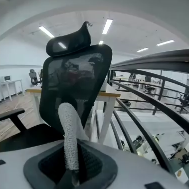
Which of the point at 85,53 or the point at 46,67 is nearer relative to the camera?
the point at 85,53

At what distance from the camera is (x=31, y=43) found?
9.370 feet

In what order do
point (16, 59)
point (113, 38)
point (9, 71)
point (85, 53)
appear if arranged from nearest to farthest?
1. point (85, 53)
2. point (9, 71)
3. point (16, 59)
4. point (113, 38)

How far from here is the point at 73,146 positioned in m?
0.071

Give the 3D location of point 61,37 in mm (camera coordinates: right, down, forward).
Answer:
(-198, -402, 423)

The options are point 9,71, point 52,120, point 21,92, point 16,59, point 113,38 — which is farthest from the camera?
point 113,38

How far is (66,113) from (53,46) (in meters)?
0.534

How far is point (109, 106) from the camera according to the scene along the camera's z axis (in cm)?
58.8

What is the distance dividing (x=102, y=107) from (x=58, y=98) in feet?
4.766

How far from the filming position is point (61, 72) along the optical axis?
1.320 feet

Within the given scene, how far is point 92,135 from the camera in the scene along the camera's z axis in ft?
3.627

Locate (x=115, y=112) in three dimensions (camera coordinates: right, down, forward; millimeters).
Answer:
(274, 218, 973)

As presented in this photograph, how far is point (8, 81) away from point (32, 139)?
3285 millimetres

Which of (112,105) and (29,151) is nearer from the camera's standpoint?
(29,151)

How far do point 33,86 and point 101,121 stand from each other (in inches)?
174.53

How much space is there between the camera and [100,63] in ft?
1.001

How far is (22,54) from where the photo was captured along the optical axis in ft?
7.897

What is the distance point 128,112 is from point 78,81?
19.57 inches

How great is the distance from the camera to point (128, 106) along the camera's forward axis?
174.9cm

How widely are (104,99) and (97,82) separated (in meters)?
0.276

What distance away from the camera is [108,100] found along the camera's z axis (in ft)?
1.875

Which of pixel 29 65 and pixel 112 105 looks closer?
pixel 112 105

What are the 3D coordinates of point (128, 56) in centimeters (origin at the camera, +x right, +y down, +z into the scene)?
(251.2, -266.2, 518.4)
